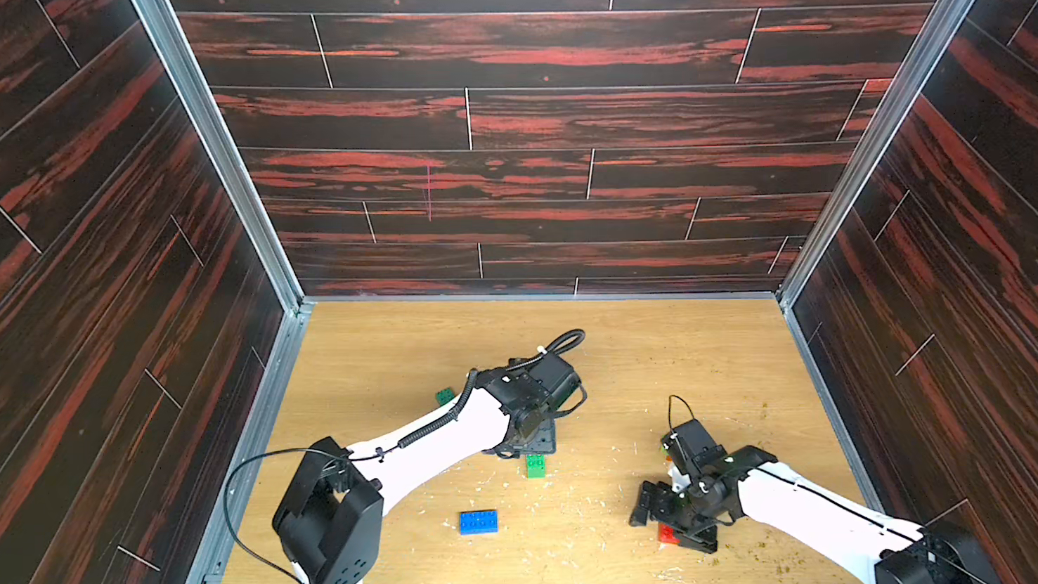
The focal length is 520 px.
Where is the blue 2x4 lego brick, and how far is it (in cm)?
(482, 522), 86.9 cm
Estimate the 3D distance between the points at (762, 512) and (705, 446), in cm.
13.4
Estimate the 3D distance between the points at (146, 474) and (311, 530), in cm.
48.1
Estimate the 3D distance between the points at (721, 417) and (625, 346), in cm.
24.7
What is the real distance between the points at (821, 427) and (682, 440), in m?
0.472
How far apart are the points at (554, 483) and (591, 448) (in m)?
0.102
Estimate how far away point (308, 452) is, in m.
0.480
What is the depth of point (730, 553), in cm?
86.0
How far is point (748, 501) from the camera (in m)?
0.602
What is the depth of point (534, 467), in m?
0.917
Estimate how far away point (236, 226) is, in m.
1.035
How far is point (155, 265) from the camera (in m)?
0.793
